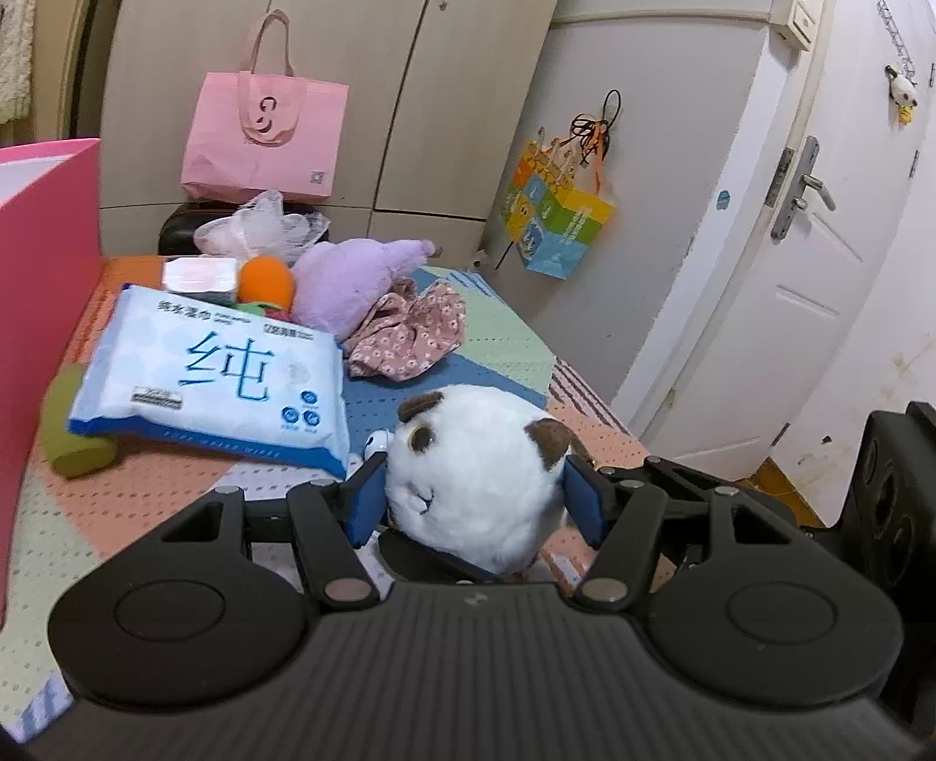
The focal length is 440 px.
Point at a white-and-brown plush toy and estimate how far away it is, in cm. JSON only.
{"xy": [475, 460], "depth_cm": 13.6}
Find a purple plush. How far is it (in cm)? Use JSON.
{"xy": [339, 278], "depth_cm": 24.4}
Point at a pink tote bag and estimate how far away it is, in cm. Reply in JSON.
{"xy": [261, 130], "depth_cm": 70.5}
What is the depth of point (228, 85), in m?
0.647
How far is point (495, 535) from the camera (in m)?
0.133
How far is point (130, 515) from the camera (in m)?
0.132
